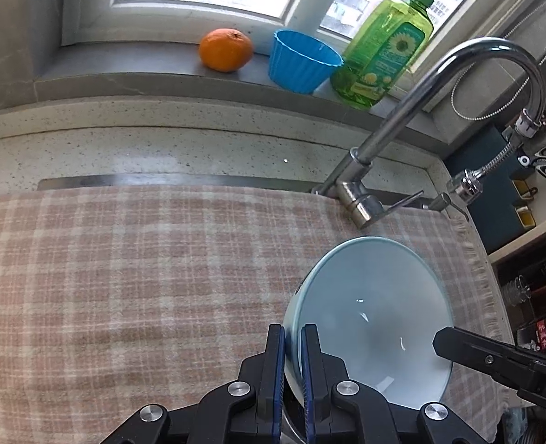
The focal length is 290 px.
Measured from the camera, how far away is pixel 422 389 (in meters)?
0.125

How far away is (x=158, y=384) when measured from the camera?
19.7cm

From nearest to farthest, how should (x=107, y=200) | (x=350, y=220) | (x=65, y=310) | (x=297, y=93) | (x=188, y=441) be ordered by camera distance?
1. (x=188, y=441)
2. (x=65, y=310)
3. (x=107, y=200)
4. (x=350, y=220)
5. (x=297, y=93)

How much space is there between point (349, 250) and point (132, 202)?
0.771 feet

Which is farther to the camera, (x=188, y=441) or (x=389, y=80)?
(x=389, y=80)

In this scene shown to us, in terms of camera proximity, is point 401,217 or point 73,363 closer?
point 73,363

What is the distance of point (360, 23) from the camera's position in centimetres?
43.9

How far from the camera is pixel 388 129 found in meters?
0.289

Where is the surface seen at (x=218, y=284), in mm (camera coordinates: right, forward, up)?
(-52, 262, -58)

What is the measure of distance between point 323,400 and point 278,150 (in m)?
0.414

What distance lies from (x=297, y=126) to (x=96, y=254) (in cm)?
35.0

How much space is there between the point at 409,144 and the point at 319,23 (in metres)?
0.309

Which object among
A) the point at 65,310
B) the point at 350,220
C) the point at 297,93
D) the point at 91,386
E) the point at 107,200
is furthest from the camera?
the point at 297,93

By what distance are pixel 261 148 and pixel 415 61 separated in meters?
0.465

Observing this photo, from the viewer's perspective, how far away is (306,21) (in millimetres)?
403

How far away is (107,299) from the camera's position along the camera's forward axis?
0.716 ft

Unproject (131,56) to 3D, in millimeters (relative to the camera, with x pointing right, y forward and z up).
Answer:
(-209, 332, 249)

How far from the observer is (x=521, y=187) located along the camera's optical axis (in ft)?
1.478

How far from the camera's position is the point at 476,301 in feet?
1.325

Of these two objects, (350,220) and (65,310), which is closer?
(65,310)

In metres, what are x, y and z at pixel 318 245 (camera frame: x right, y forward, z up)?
(0.054, 0.332, -0.028)

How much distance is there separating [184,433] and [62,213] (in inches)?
11.02

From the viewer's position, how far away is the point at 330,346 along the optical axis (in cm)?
13.7
